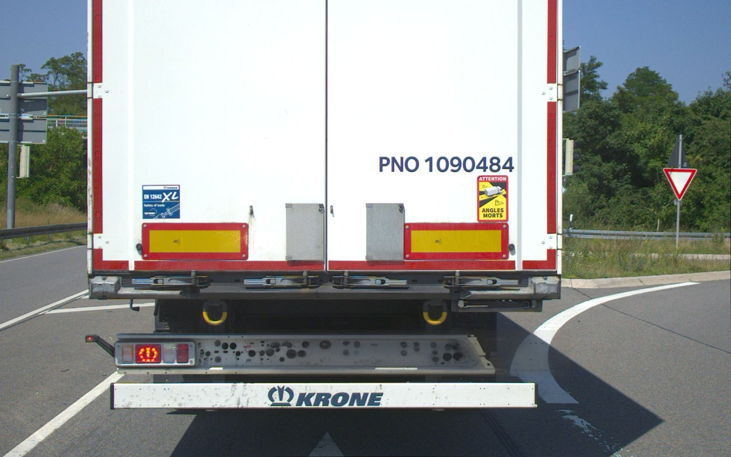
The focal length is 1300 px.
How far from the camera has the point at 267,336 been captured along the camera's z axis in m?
9.54

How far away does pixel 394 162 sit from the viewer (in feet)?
23.4

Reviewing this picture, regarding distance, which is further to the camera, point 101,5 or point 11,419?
point 11,419

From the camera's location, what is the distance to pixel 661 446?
8.54 m

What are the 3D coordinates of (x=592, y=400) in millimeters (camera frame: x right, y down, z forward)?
(1854, 1415, 10549)

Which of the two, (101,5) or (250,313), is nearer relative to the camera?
(101,5)

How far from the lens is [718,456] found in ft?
26.7

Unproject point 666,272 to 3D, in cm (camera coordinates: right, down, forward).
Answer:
(618, 98, 2660)

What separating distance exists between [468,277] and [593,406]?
143 inches

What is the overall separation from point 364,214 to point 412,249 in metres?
0.43

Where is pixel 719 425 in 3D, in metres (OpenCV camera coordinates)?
(2.53, 1.42, 9.26)

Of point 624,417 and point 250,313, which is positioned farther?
point 624,417

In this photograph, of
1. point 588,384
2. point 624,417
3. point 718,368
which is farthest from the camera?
point 718,368

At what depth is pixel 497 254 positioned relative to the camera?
6.98 meters

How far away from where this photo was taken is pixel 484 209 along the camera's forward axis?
24.3ft

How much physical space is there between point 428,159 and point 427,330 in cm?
245

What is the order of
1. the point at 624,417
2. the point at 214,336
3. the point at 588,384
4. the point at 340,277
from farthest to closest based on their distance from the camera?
the point at 588,384
the point at 624,417
the point at 214,336
the point at 340,277

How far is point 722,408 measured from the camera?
10.1 metres

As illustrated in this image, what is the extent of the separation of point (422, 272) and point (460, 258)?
21cm

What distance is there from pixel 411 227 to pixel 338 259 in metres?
0.45

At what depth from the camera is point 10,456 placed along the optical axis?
7.94 meters

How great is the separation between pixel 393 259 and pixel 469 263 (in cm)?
52

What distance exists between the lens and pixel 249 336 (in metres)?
9.51
